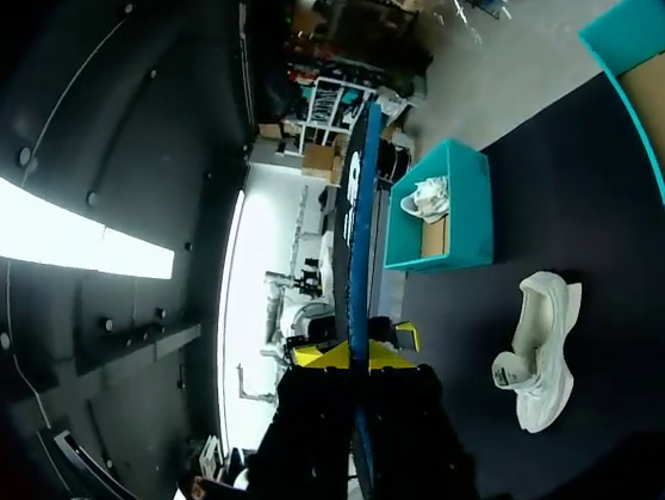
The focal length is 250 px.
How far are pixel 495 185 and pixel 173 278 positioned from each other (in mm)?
4721

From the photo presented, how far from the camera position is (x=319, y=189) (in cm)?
478.4

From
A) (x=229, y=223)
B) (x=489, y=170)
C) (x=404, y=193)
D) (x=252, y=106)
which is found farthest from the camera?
(x=229, y=223)

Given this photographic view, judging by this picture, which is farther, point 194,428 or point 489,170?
point 194,428

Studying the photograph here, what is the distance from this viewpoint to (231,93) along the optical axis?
3.16 m

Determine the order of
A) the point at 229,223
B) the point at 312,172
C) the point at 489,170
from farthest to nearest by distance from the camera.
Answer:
the point at 229,223, the point at 312,172, the point at 489,170

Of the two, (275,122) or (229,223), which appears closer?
(275,122)

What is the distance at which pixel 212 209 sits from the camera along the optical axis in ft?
15.35

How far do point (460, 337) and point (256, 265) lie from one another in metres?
4.50

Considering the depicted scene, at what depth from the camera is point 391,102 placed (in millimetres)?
2932

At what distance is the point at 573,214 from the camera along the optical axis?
284 mm

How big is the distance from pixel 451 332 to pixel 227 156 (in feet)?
17.84

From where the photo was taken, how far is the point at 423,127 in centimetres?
263.0

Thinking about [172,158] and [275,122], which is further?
[275,122]

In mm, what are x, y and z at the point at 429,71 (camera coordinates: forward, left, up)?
(2529, -1216, 2402)

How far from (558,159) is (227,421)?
6.23 m

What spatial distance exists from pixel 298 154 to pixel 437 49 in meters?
3.37

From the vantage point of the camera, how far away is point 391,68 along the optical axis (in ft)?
8.55

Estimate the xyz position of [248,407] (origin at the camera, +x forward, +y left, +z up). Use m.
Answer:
(4.317, 1.863, -3.273)

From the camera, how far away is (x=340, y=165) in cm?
276.6

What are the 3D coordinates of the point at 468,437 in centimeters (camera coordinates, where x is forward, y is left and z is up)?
(42.4, -32.2, -47.2)

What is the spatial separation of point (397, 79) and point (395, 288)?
2.84 meters

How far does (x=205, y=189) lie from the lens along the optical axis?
4.66 metres
